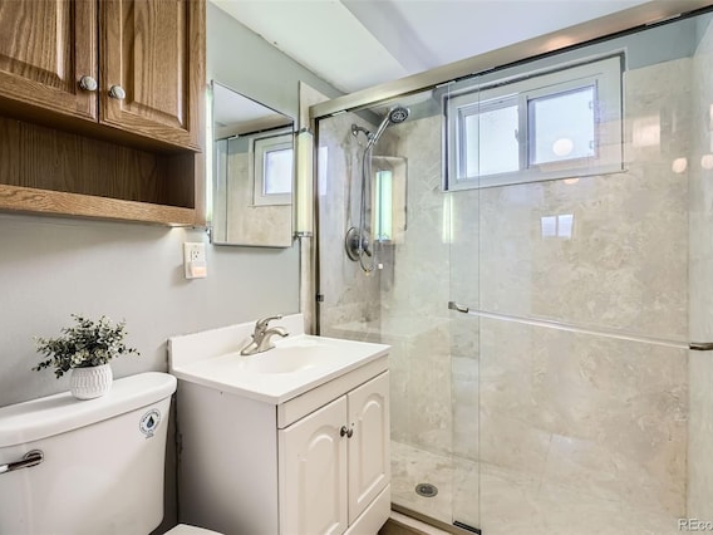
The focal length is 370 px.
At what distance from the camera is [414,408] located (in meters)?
2.30

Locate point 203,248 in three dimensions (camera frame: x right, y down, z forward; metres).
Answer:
(-0.60, -0.08, 1.45)

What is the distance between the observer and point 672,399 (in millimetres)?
1710

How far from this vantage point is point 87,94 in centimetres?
93

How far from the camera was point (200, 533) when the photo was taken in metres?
1.05

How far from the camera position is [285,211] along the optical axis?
6.02ft

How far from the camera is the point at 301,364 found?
5.28 ft

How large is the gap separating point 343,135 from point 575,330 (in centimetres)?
166

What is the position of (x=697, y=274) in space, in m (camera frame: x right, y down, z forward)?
(1.41, 0.03, 1.52)

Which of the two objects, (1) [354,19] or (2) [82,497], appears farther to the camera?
(1) [354,19]

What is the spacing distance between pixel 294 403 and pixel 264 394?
102mm

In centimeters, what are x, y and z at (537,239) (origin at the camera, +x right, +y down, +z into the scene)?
(101, -16, 205)

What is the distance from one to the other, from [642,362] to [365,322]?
1.42 m

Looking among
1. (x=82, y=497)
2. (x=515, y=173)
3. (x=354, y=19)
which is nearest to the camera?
(x=82, y=497)

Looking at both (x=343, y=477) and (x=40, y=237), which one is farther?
(x=343, y=477)

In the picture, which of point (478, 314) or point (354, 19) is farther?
point (478, 314)

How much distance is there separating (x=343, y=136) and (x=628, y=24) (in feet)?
4.36

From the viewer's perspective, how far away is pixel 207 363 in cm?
138

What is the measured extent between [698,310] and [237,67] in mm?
2192

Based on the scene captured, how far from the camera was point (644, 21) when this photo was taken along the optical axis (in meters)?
1.24

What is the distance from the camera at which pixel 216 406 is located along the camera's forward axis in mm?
1184

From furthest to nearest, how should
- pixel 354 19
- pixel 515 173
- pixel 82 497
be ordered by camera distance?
pixel 515 173 → pixel 354 19 → pixel 82 497

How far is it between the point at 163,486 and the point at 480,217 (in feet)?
6.35
